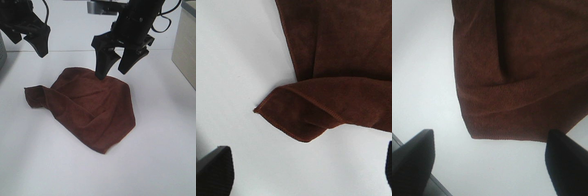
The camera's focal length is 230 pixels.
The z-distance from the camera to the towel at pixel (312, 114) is 29 cm.
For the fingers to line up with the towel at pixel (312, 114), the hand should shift 1 cm right.
